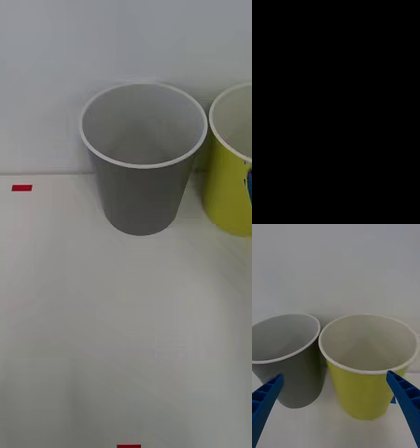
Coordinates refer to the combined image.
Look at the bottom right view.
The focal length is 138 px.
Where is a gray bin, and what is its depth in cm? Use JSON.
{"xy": [294, 381], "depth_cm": 32.5}
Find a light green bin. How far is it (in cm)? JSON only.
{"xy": [360, 395], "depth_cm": 27.8}
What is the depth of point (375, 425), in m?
0.354
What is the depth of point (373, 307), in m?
0.375
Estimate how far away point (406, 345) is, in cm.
30.8
